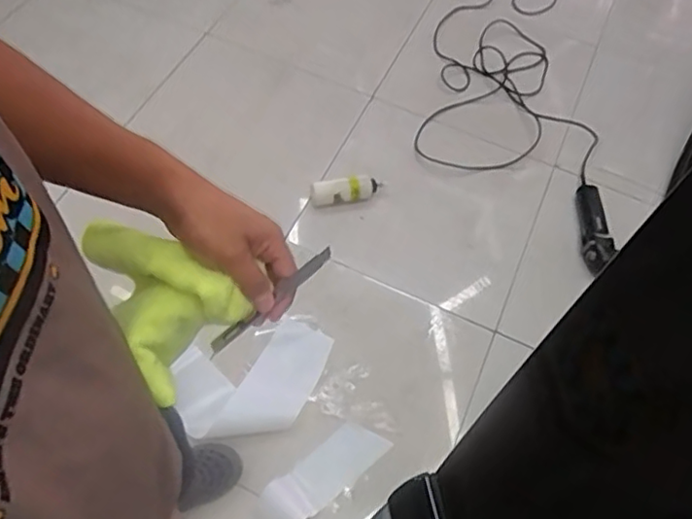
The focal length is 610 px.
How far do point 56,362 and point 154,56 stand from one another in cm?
188.2

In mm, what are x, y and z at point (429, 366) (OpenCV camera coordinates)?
(199, 257, 1450)

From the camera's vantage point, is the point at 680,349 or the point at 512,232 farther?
the point at 512,232

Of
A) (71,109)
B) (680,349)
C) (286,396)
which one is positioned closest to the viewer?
(680,349)

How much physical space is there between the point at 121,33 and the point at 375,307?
1.312 metres

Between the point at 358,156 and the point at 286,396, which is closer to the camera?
the point at 286,396

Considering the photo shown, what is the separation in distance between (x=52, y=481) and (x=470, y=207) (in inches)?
61.26

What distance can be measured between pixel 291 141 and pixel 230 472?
42.20 inches

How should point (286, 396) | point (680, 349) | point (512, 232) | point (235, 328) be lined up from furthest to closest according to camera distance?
1. point (512, 232)
2. point (286, 396)
3. point (235, 328)
4. point (680, 349)

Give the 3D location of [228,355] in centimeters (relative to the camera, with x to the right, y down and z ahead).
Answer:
(-26.2, 21.4, 135.6)

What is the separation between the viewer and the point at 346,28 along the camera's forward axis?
6.523 ft

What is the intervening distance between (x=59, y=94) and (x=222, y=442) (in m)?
0.948

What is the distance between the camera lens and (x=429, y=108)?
1768 millimetres

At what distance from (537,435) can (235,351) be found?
3.537 ft

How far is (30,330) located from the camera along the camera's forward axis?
0.317 metres

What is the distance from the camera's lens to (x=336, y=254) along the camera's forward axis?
60.86 inches

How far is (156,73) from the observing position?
1.992 meters

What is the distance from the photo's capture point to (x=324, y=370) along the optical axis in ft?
4.486

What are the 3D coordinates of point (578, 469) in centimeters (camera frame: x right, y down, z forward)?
(12.9, 11.7, 33.6)

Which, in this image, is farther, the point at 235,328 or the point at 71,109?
the point at 235,328

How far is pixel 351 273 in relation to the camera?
1.547 metres

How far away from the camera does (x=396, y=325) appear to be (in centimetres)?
150.6

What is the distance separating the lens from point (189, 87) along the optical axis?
196.8 cm
